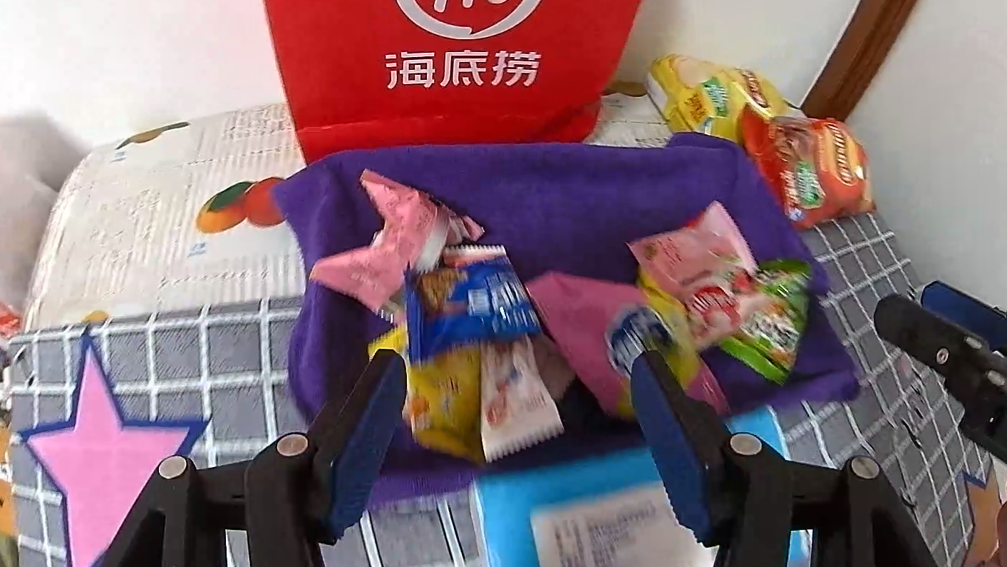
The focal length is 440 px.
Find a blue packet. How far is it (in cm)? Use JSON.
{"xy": [472, 302], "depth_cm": 20.0}
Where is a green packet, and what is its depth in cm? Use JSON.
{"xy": [765, 341], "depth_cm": 25.2}
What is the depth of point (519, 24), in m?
0.233
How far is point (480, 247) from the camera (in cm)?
28.1
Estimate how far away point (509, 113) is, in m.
0.294
